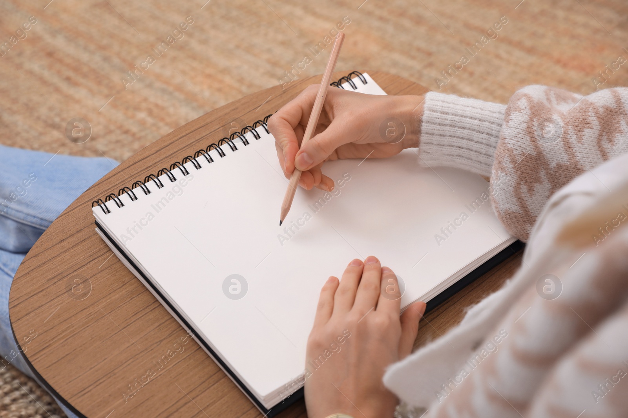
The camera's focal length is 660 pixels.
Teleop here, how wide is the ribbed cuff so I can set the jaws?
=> about 58 mm
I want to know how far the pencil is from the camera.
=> about 479 mm
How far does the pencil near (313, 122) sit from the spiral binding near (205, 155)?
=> about 83 mm
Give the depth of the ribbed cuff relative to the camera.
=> about 486 mm
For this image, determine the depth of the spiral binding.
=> about 486 mm
